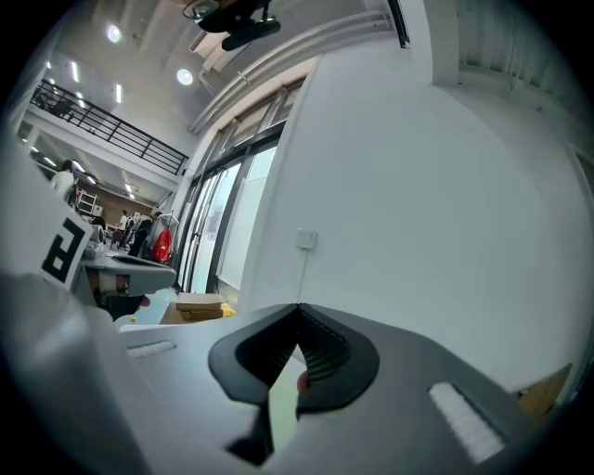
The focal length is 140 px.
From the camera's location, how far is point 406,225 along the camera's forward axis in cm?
44.1

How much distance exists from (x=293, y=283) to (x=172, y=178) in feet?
16.905

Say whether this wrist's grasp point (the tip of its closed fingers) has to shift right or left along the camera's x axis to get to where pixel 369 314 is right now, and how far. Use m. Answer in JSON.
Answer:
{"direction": "right", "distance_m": 0.268}

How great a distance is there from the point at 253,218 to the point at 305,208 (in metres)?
0.880

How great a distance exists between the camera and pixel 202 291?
5.429ft

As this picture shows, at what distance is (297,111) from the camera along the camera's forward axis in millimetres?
991

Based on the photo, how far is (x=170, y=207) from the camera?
3.086 metres

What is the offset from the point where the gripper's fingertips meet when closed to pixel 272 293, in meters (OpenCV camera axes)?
(-0.118, 0.240, 0.559)

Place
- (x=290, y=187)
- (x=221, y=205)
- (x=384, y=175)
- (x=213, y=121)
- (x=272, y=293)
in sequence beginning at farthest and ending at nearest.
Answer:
(x=213, y=121) → (x=221, y=205) → (x=290, y=187) → (x=272, y=293) → (x=384, y=175)

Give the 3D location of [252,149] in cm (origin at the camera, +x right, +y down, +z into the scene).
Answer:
(-64.1, -123.4, 178.6)

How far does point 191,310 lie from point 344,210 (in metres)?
0.938

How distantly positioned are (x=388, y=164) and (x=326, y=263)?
522 millimetres

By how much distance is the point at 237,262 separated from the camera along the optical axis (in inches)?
55.07

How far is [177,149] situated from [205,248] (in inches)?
187.05

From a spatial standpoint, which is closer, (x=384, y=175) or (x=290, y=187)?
(x=384, y=175)

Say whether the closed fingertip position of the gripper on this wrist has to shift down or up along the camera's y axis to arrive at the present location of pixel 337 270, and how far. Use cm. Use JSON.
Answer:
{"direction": "down", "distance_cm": 8.8}

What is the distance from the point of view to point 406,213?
1.472 feet

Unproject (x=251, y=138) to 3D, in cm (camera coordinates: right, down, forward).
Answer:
(-67.7, -144.3, 179.3)

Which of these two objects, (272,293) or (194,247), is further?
(194,247)

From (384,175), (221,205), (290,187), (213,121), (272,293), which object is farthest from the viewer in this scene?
(213,121)

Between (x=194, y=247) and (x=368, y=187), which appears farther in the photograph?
(x=194, y=247)

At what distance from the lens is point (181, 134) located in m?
3.636

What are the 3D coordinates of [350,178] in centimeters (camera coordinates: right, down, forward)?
(24.7, -26.5, 60.4)

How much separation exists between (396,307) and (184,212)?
4.308 meters

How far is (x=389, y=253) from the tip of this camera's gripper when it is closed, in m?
0.487

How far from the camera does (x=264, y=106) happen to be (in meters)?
2.480

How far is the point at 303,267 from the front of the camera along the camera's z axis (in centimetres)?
62.3
